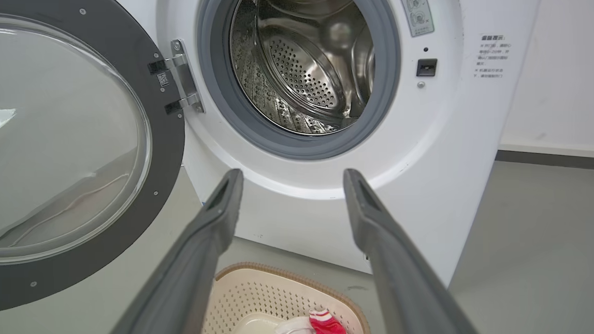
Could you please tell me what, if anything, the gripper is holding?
Nothing; it's empty.
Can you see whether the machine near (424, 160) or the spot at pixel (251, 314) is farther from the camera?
The spot at pixel (251, 314).
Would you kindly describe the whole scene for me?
A white front-loading washing machine stands on a grey floor with its round door swung open to the left. Below it is a cream-coloured basket with some red and white fabric inside. Two dark gripper fingers reach in from the bottom of the view.
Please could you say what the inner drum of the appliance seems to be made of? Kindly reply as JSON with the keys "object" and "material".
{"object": "drum", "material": "metal"}
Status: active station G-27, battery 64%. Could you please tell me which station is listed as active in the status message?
The active station is G-27.
